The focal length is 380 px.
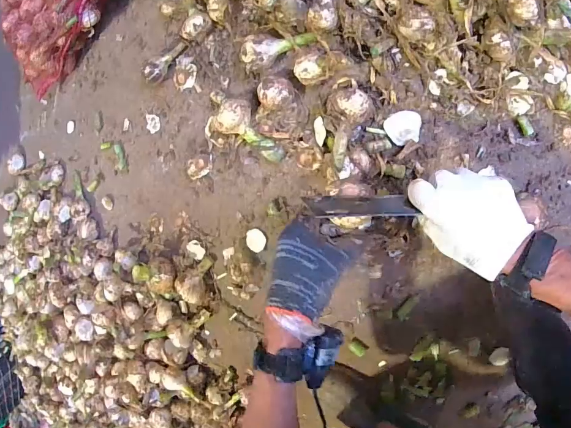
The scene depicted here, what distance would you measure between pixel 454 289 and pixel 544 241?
0.263 meters

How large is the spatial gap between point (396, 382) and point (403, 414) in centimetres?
7.0

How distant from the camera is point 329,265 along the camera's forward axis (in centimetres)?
36.5

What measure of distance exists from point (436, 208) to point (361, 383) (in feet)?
1.342

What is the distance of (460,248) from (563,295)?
0.107 m

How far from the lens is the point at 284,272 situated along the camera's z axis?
14.51 inches

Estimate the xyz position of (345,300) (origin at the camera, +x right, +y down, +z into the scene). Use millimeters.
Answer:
(96, 141, 601)

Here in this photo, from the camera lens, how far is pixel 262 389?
34.2 cm

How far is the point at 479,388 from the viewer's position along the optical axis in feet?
1.766

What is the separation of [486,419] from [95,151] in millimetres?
952

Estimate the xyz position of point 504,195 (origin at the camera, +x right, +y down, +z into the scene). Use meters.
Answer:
(0.202, -0.022, 0.311)

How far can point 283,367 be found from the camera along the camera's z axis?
0.353 metres

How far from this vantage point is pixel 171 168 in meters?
0.670

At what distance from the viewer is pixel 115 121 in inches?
27.73

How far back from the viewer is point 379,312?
57.0cm

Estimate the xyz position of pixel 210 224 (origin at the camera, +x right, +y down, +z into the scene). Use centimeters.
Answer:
(-13.4, 1.6, 66.4)

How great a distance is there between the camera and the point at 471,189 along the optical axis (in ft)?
1.038

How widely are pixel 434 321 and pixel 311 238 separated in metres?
0.302
